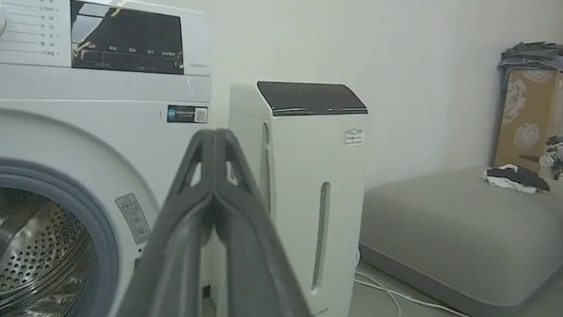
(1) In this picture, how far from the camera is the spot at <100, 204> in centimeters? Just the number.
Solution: 44.7
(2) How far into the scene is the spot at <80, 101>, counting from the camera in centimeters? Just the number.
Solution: 38.9
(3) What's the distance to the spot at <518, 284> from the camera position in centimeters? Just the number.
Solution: 118.0
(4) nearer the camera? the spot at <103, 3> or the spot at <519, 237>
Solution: spot at <103, 3>
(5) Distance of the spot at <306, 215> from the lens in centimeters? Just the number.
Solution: 93.7
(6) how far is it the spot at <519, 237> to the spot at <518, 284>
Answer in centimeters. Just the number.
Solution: 13.6
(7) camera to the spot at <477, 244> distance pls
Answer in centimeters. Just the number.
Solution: 120.5
